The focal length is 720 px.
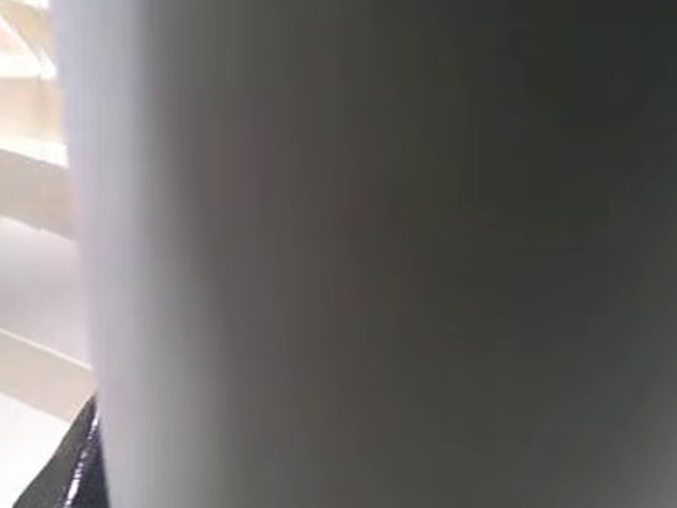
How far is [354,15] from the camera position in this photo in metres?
0.047

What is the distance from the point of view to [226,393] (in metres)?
0.057

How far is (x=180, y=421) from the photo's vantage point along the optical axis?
5.8 centimetres

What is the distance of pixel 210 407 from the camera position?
57 millimetres

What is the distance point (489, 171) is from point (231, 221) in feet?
0.061

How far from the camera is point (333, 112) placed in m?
0.049

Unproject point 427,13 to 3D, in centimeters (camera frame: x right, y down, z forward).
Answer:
(0.6, -1.5, 4.7)

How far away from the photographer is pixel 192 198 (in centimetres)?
5.4

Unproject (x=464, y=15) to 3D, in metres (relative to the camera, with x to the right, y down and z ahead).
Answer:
(0.008, -0.015, 0.047)

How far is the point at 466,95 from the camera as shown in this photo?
0.048 metres

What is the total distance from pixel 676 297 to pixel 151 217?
0.039 metres

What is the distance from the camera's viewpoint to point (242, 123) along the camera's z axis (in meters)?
0.051

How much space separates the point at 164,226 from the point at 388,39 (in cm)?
2.2

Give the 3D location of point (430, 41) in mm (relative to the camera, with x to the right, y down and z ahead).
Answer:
(6, -14, 47)

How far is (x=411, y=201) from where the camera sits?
0.165ft
